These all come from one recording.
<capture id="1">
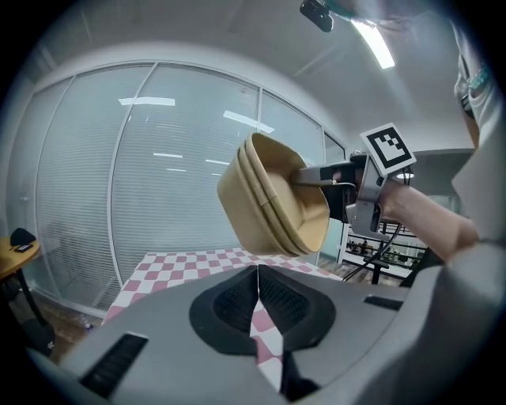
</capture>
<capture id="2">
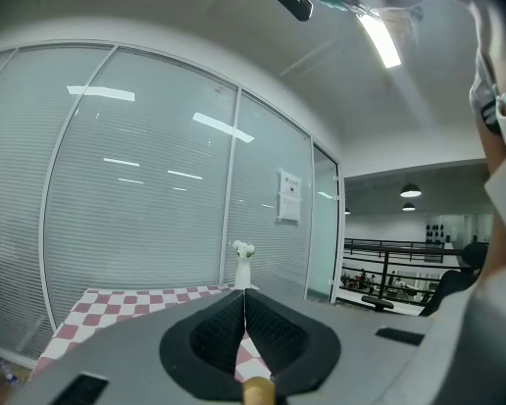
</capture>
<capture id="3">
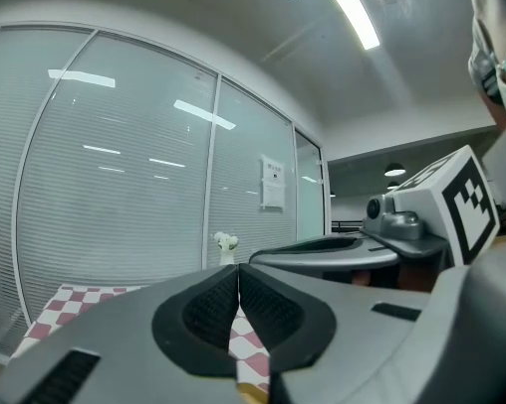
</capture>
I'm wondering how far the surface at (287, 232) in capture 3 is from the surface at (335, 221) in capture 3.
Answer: The distance is about 5.788 metres.
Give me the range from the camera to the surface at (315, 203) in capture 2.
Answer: Maybe 1.758 metres.
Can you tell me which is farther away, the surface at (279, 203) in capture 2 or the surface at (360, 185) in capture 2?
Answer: The surface at (360, 185) in capture 2, I'd say.
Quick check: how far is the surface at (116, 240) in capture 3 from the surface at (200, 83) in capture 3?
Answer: I'd say 1.229 metres.
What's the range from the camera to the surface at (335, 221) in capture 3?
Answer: The surface at (335, 221) in capture 3 sits about 6.274 metres away.
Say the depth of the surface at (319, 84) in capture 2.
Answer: Around 1.929 metres.
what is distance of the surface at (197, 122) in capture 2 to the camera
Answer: I'd estimate 0.923 metres.
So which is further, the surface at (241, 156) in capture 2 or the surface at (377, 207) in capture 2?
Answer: The surface at (377, 207) in capture 2 is further away.
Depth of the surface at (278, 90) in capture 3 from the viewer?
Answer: It's about 1.641 metres away.
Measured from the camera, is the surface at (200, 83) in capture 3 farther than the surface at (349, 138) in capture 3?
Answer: No
